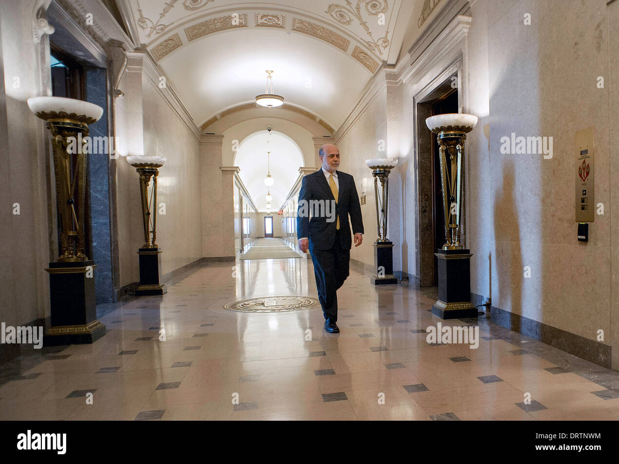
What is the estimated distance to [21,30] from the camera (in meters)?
3.81

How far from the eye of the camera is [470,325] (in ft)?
13.5

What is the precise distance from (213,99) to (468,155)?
9.08m

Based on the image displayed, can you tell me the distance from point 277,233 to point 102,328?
166 feet

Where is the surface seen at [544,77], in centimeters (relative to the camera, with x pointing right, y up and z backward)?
(209, 137, -342)

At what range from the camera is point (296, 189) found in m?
22.0

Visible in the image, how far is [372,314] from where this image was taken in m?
4.76

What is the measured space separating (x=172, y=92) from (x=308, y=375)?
8.58 m

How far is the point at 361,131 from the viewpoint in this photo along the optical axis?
1031cm

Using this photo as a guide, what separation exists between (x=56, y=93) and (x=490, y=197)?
6.52 meters

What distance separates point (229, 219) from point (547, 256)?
38.0 ft

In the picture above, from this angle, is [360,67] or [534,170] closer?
[534,170]

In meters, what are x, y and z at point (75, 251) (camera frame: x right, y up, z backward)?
(-2.45, -0.20, -4.02)

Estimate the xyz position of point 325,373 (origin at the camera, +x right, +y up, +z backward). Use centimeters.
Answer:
(12, -104, -282)

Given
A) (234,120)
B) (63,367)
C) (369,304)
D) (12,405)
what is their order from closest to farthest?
(12,405), (63,367), (369,304), (234,120)

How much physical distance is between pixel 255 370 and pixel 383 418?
3.79 ft

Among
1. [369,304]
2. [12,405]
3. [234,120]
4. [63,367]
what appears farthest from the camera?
[234,120]

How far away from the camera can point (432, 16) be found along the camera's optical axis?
6.06 metres

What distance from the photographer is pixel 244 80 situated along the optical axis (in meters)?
11.3

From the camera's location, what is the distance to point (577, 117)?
3030 millimetres

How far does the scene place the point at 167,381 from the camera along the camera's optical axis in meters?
2.74

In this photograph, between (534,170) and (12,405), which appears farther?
(534,170)
